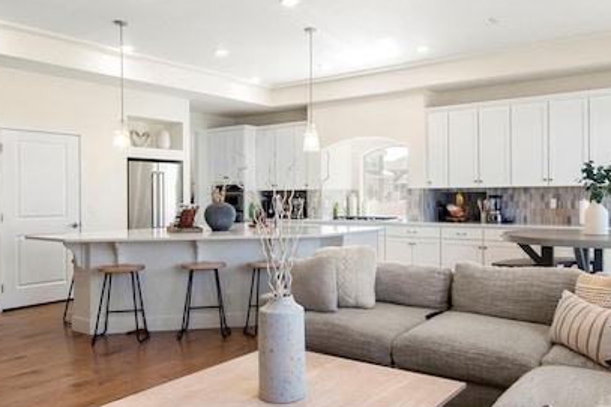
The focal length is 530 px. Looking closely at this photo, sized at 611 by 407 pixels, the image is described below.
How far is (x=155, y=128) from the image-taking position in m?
7.81

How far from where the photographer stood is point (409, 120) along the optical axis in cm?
696

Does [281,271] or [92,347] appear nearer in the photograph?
[281,271]

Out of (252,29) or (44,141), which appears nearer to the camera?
(252,29)

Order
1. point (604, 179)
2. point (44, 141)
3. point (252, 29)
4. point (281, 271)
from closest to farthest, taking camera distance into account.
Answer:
point (281, 271)
point (604, 179)
point (252, 29)
point (44, 141)

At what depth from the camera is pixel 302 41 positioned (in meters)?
5.64

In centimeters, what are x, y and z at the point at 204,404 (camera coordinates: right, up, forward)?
(-41, -82, 221)

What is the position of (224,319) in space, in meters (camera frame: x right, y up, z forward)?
(-0.73, -1.05, 4.91)

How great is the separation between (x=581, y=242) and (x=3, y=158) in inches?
229

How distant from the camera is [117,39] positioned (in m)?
5.69

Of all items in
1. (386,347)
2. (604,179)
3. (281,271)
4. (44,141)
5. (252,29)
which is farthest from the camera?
(44,141)

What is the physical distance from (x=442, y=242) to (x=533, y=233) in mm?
1825

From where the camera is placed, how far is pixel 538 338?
284 cm

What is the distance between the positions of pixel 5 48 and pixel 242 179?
152 inches

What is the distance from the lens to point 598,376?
2.30m

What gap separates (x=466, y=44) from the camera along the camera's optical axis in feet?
18.7

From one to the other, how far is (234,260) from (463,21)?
10.4 ft

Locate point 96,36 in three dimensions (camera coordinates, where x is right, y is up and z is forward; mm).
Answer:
(-2153, 1732, 5620)

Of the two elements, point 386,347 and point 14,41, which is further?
point 14,41

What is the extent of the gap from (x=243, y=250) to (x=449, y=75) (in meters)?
3.31

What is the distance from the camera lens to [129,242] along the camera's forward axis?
4827mm

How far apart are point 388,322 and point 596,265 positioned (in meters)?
2.47

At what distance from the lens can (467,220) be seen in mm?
6854
